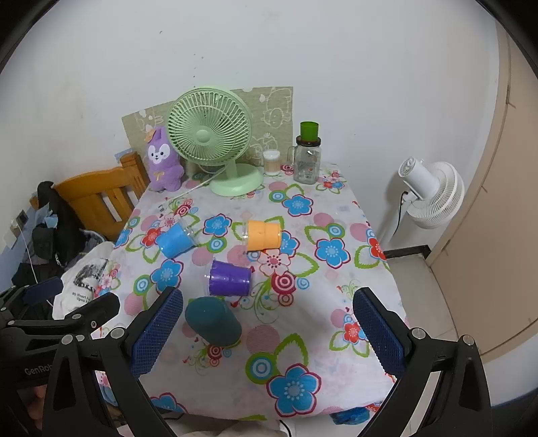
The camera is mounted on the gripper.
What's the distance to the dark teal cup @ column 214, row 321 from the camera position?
Looks like 0.243 meters.
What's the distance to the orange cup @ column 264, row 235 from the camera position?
Looks like 0.418 meters.
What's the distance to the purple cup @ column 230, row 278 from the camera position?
Looks like 0.346 meters.
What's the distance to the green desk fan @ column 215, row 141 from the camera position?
Looks like 0.439 meters.
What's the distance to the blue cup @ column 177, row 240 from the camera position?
Looks like 0.424 meters.
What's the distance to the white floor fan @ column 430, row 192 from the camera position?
Looks like 0.576 meters.
